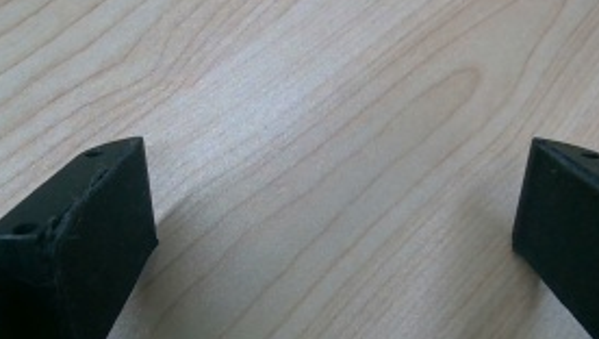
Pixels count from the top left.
From where the picture was taken, the surface at (543, 318) is about 96 millimetres away.
The distance between the lens and the surface at (317, 198) is 107 millimetres.
From the viewpoint of this photo, the surface at (415, 261) is 101 millimetres away.
